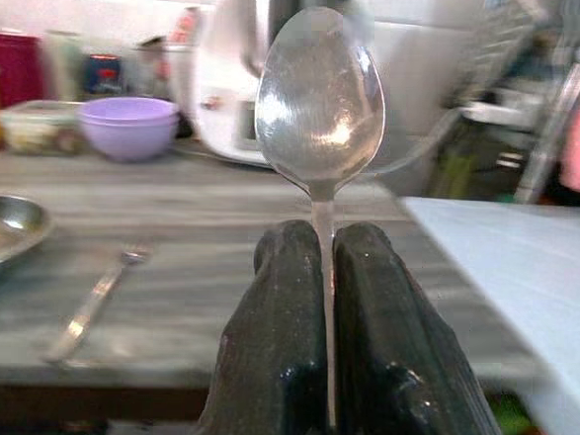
<question>Check which of the spot at (x=338, y=235) and the spot at (x=503, y=116) is farther from the camera.</question>
<answer>The spot at (x=503, y=116) is the farther one.</answer>
<question>Check which of the spot at (x=296, y=27) and the spot at (x=136, y=272) is farther from the camera.</question>
<answer>The spot at (x=136, y=272) is the farther one.</answer>
<question>Check which of the spot at (x=362, y=198) and the spot at (x=146, y=105) is farther from the camera.</question>
<answer>The spot at (x=146, y=105) is the farther one.</answer>
<question>What distance separates the spot at (x=447, y=13) from the camera?</question>
<answer>That's 84.4 cm.</answer>
<question>What's the length of the vector from the spot at (x=362, y=198) to the spot at (x=146, y=105)?</question>
<answer>Close to 37.8 cm.</answer>
<question>What is the distance between the spot at (x=338, y=235) and the spot at (x=503, y=116), measured point to point?</question>
<answer>Estimated: 66.5 cm.</answer>
<question>How far is the spot at (x=296, y=27) to the spot at (x=447, y=13)?</question>
<answer>My estimate is 86.8 cm.</answer>
